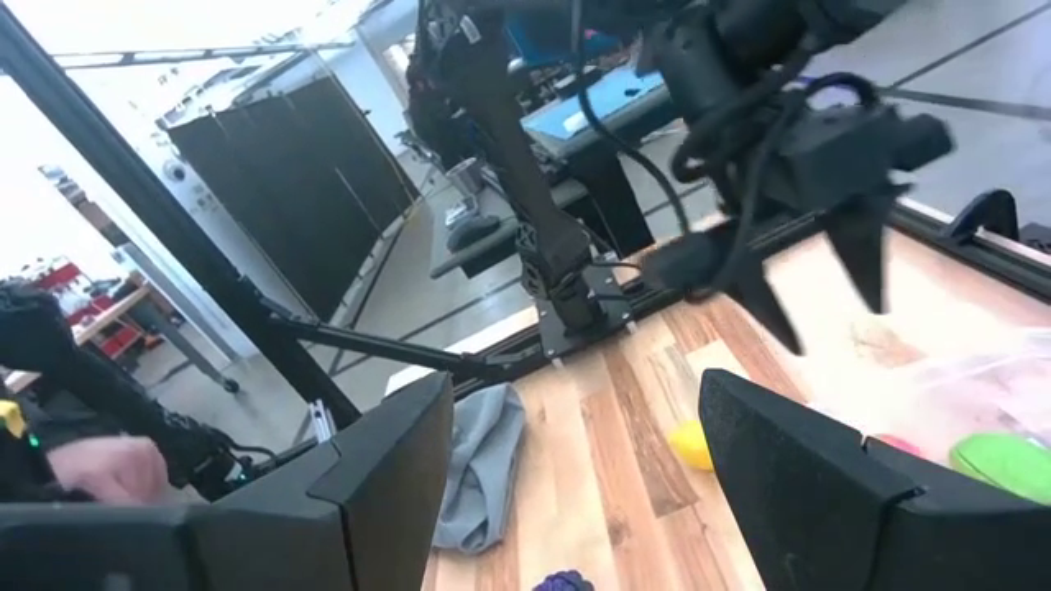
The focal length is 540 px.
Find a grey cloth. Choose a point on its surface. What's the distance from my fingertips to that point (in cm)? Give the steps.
Where the fingertips would meet: at (578, 389), depth ~ 10.9 cm
Grey cloth: at (486, 417), depth ~ 58.7 cm
Forward = object depth - fingertip depth = 58.7 - 10.9 = 47.8 cm
Right of the fingertips ~ -5.5 cm
Down from the fingertips ~ 11.2 cm
Straight-line distance = sqrt(forward**2 + right**2 + down**2) = sqrt(47.8**2 + (-5.5)**2 + 11.2**2) = 49.4 cm
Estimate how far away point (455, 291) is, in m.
3.548
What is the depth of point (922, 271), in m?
0.522
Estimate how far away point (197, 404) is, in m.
4.041
